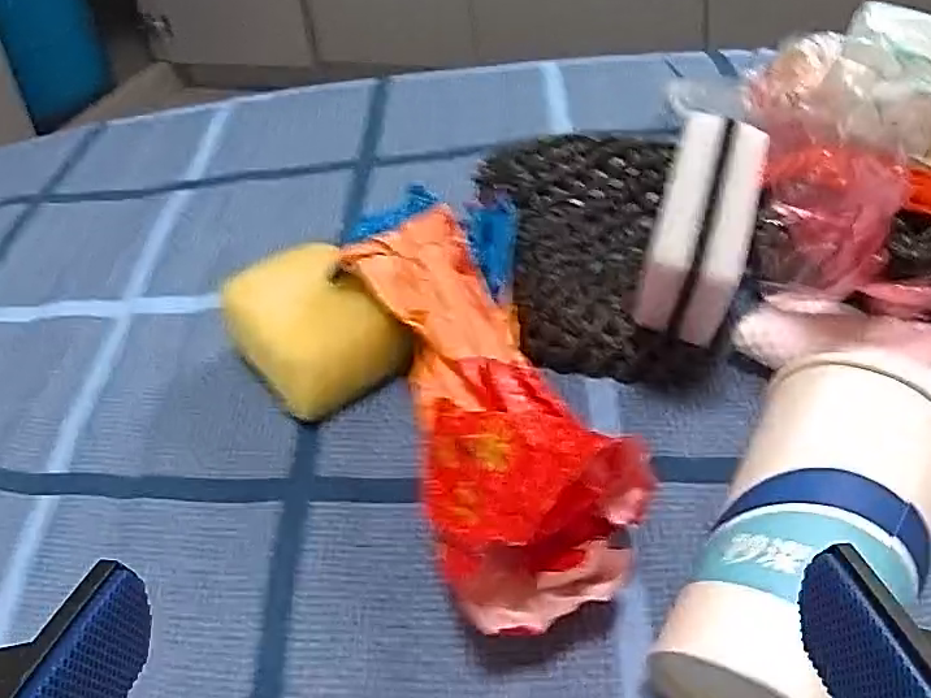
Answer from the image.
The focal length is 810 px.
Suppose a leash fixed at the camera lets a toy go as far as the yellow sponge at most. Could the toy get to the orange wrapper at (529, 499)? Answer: yes
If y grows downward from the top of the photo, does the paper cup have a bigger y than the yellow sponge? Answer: yes
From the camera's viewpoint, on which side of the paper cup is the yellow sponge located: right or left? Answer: left
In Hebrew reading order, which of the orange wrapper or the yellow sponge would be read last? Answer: the yellow sponge
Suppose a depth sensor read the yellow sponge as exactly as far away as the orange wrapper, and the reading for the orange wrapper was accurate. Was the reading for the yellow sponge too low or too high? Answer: too low
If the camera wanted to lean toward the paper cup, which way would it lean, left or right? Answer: right
